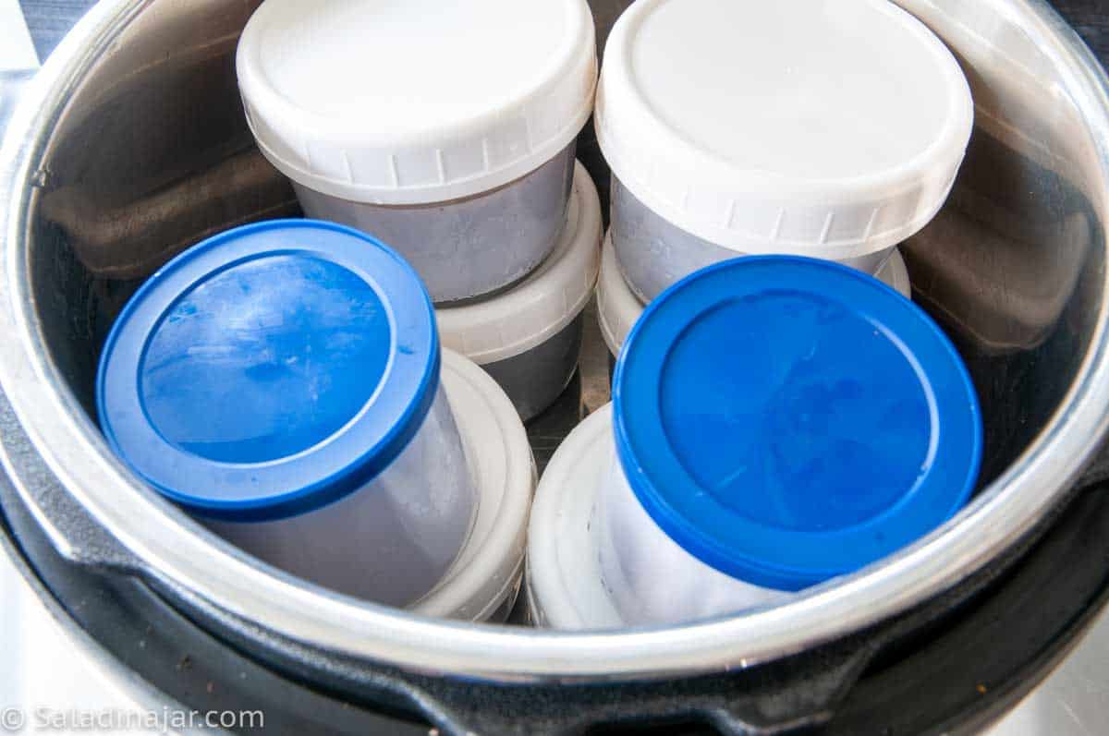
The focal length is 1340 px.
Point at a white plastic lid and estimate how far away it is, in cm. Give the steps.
Pixel: (494, 499)
Edges: (481, 619), (488, 375)
Apparent span = sqrt((488 - 481)**2 + (619 - 375)**2) = 244 px
True span ~ 6.5 cm
Depth = focal length * true span / apparent span = 1340 * 6.5 / 244 = 35.7 cm
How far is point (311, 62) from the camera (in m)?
0.359
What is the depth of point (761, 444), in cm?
29.4
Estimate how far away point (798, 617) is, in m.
0.251
